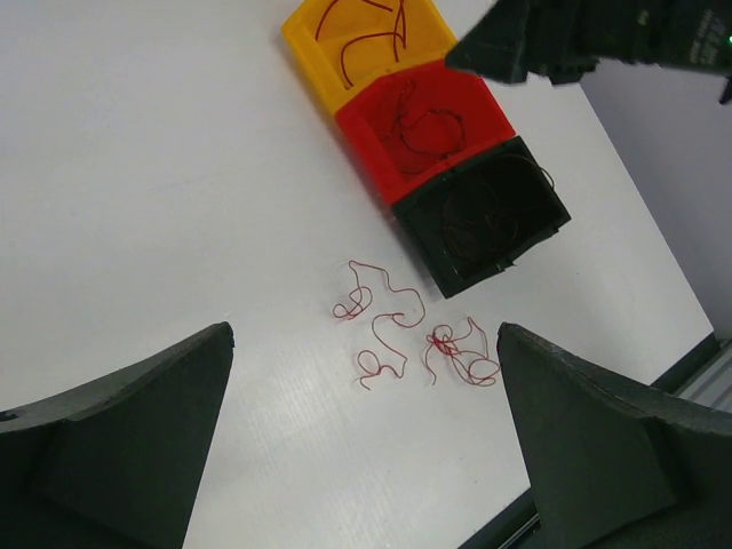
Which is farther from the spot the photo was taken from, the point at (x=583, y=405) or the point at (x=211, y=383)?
point at (x=211, y=383)
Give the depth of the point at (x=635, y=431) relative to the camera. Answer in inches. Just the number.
2.9
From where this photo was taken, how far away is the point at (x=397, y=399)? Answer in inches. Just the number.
18.3
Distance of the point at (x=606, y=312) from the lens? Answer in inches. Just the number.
24.5
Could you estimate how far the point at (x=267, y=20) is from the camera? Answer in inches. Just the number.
21.0
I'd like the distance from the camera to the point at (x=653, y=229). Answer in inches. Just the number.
28.2
